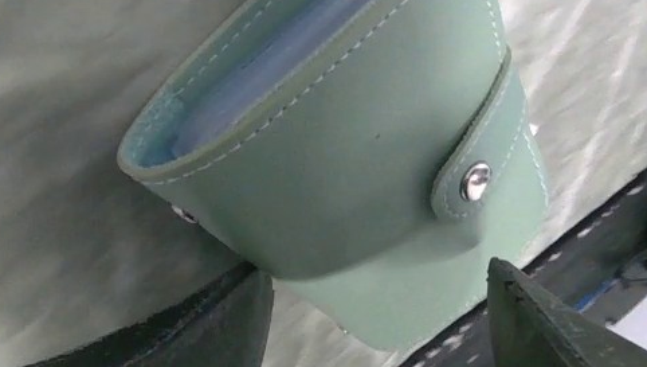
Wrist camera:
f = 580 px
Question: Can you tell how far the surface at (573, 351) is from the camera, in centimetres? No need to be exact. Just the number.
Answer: 8

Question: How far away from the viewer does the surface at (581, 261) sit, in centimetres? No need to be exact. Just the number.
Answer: 27

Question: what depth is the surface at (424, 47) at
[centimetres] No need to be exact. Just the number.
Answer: 11

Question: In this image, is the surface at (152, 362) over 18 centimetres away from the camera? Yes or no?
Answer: no

